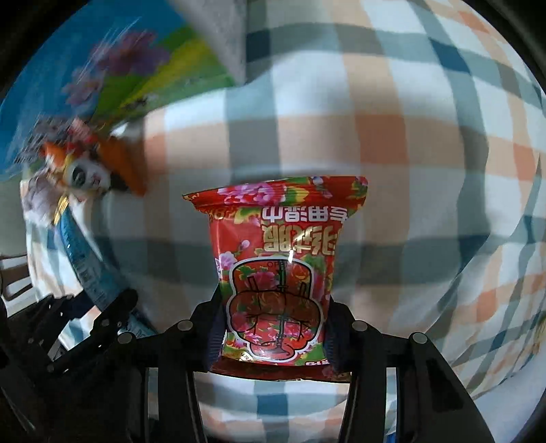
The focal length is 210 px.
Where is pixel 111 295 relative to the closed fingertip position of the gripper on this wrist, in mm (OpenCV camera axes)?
(-133, 18, 4)

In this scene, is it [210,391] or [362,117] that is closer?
[362,117]

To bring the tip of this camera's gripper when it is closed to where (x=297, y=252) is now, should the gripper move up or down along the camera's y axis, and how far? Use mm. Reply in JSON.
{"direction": "up", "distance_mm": 28}

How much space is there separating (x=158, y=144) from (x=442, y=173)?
0.574 ft

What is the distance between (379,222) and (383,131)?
50 millimetres

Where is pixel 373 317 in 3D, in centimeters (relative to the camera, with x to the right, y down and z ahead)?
(6.6, 5.6, 11.5)

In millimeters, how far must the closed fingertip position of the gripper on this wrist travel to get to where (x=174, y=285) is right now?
67

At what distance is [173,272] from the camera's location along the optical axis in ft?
0.422

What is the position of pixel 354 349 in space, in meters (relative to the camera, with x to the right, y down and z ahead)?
(0.031, 0.044, 0.064)

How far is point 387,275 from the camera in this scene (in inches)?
4.27

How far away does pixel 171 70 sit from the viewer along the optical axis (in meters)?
0.070

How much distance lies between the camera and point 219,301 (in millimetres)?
90

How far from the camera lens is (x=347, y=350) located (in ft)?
0.210

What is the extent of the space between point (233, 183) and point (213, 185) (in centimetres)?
1.2

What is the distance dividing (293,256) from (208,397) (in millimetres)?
194

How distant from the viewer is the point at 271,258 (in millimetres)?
81

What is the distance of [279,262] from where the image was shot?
3.19 inches

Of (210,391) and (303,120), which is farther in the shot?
(210,391)

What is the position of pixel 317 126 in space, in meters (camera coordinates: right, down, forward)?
(0.024, -0.054, 0.098)

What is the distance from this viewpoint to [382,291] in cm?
11.1

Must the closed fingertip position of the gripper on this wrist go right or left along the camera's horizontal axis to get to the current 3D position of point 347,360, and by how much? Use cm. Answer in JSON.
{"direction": "right", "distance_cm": 2.6}

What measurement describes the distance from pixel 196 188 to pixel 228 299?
0.212 feet

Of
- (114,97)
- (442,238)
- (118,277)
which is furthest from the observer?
(118,277)

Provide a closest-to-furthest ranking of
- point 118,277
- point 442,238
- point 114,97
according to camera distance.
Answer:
point 114,97 → point 442,238 → point 118,277

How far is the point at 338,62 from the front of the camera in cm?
8.6

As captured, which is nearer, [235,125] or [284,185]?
[284,185]

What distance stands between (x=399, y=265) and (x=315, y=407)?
0.505 feet
